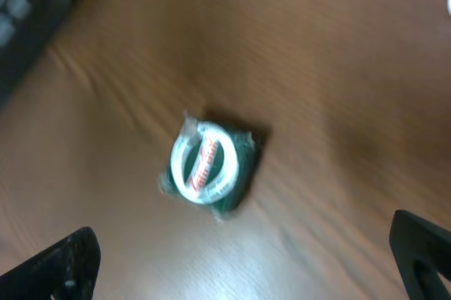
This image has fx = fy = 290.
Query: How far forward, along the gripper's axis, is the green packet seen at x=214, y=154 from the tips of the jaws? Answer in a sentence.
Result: That'd be 120 mm.
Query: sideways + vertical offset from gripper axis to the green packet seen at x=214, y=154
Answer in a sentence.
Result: In the gripper's frame, pointing the fingers straight at the green packet seen at x=214, y=154 calls for a shift of 16 mm left and 29 mm down.
